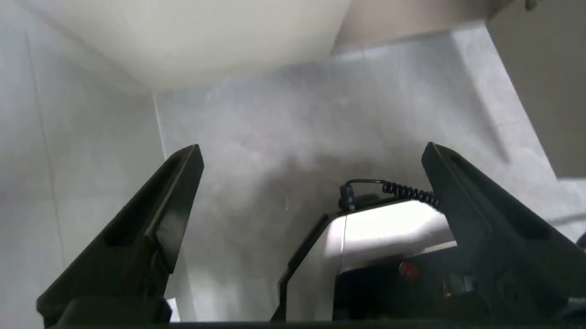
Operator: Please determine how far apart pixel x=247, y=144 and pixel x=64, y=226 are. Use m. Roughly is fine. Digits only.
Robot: 0.43
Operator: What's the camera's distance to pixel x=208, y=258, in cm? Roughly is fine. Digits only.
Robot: 73
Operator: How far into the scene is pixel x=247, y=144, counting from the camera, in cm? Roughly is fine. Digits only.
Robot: 75
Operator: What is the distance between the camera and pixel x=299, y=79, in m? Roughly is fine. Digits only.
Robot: 0.75
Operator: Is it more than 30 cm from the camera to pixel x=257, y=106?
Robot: yes
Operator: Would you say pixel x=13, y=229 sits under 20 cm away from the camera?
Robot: no
